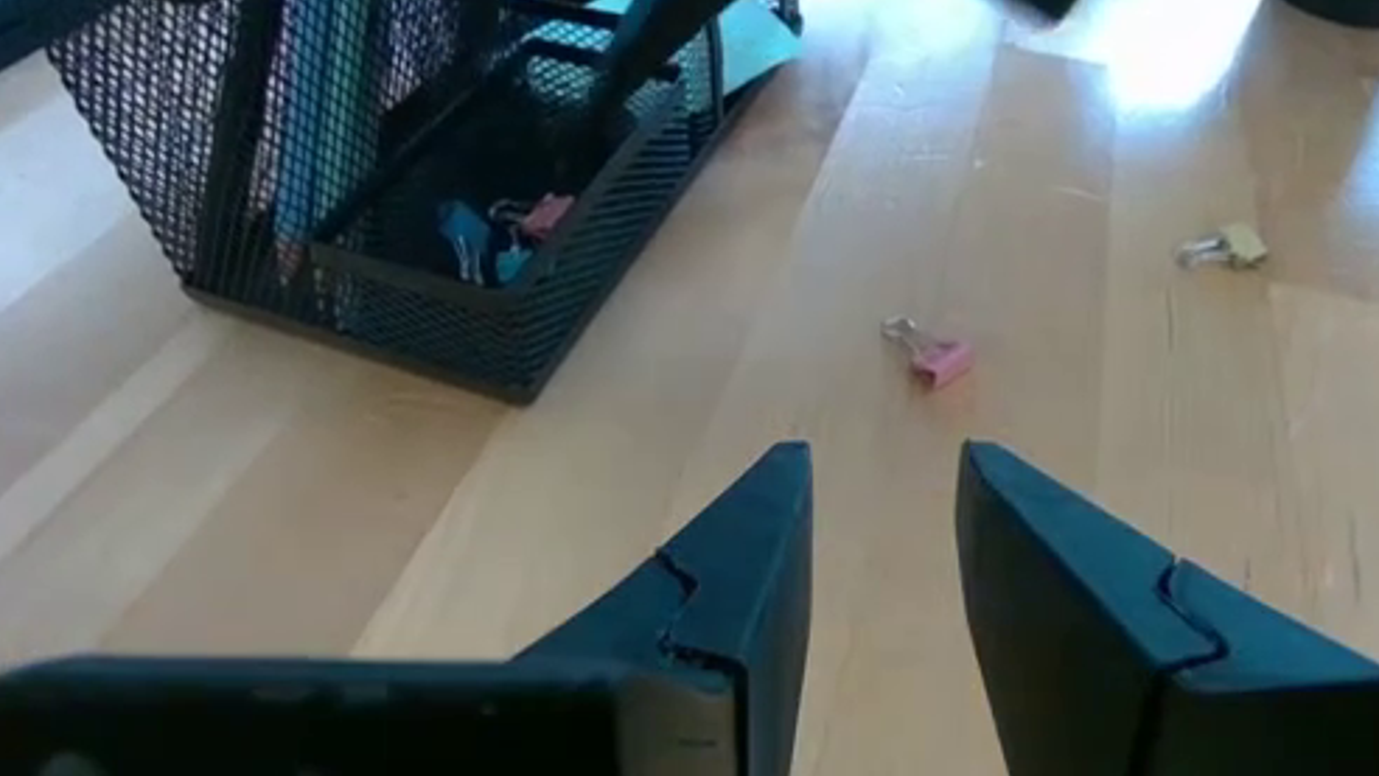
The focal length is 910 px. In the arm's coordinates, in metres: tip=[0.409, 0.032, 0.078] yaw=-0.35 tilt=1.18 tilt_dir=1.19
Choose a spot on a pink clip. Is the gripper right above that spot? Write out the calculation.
Pink clip: at (937, 357)
Going straight down, the gripper lands at: (827, 769)
Offset right in the picture ≈ 0.031 m
Offset up in the picture ≈ 0.103 m
Picture right, in the arm's axes = (cos(yaw), sin(yaw)) = (cos(-0.35), sin(-0.35)) = (0.939, -0.343)
Picture up, in the arm's axes = (-sin(yaw), cos(yaw)) = (0.343, 0.939)
Move = offset right · picture right + offset up · picture up = 0.031 · (0.939, -0.343) + 0.103 · (0.343, 0.939) = (0.064, 0.086) m
Target = tip + move = (0.409, 0.032) + (0.064, 0.086) = (0.473, 0.118) m
Distance to move = √(0.064² + 0.086²) = 0.107 m
Lined up (within 0.02 m)? 0.107 ≥ 0.02, so no
